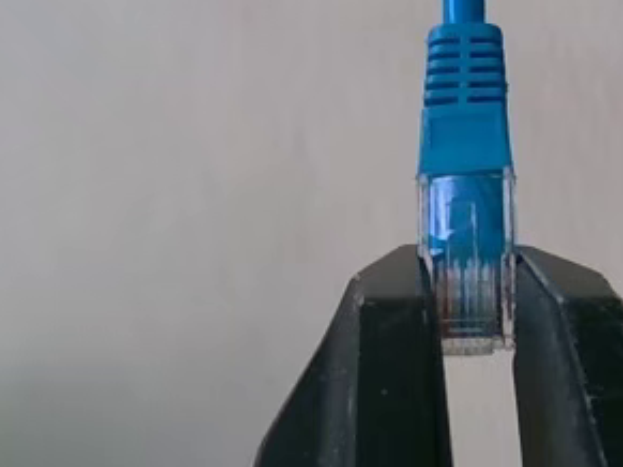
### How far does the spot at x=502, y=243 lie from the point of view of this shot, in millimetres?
Around 95 mm.

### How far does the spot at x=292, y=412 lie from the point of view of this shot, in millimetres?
Around 71 mm.

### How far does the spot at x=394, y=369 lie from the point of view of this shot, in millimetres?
Around 71 mm.

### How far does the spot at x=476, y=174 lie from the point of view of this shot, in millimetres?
Around 98 mm.

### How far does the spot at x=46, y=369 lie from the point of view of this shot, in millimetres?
Around 152 mm.

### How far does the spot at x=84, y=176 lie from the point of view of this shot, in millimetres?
Around 178 mm.

